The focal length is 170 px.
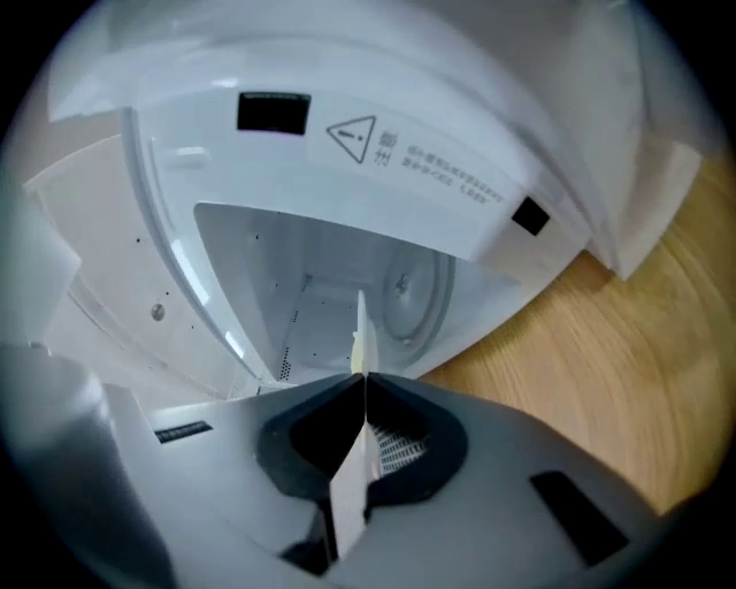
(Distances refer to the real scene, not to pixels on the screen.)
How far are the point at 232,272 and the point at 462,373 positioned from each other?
0.259m

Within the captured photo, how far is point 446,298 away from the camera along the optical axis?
0.157m

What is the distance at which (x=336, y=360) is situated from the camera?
0.303 metres

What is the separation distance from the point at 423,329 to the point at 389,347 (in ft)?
0.300

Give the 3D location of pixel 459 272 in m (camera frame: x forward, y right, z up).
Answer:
(0.142, 0.079, 0.018)

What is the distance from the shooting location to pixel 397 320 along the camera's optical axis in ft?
0.889

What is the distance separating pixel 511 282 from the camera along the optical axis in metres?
0.097

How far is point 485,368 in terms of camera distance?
5.58 inches

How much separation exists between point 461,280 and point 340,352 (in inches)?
9.92

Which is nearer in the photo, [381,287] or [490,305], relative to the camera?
[490,305]

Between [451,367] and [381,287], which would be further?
[381,287]

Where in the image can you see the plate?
[359,328]

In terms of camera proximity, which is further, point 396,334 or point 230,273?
point 396,334

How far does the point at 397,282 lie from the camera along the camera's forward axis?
0.954 ft

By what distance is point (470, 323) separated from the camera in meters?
0.133

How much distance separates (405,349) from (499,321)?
134 mm

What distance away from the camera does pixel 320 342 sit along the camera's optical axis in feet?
1.043

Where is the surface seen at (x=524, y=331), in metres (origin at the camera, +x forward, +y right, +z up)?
(0.112, 0.128, -0.032)
